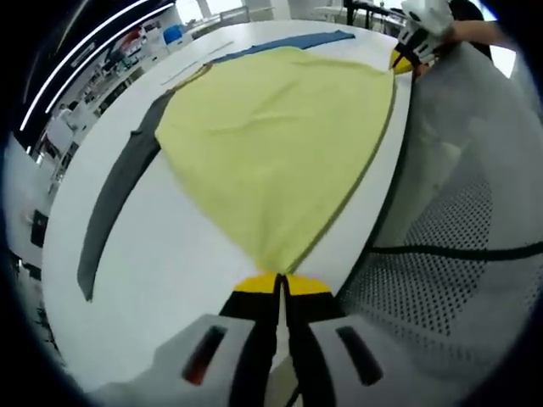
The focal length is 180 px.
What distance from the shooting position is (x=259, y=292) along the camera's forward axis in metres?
0.09

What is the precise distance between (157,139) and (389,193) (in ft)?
1.05

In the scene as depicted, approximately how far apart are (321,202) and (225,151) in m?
0.12

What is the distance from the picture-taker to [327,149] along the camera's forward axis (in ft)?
0.56

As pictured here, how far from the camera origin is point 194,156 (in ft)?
0.63

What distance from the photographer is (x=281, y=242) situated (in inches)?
5.49

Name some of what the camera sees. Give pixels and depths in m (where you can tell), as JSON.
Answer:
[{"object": "grey template strip", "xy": [114, 203]}, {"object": "white mesh garment", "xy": [458, 246]}, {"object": "white table", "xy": [161, 254], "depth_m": 0.149}, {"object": "pale yellow garment", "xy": [280, 144], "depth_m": 0.180}]

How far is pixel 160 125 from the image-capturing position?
0.24 meters

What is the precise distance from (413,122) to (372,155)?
0.11 metres

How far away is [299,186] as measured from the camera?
0.16 meters

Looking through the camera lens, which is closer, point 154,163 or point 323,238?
point 323,238

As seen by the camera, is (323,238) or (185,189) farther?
(185,189)

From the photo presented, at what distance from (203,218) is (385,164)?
186 millimetres

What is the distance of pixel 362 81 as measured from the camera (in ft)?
0.72

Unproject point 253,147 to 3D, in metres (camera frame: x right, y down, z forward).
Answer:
(-0.028, -0.056, 0.184)

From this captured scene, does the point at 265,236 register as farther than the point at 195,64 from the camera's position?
No

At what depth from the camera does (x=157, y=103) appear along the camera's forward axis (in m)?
0.29

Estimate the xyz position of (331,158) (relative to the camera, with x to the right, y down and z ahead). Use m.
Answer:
(0.050, -0.039, 0.165)
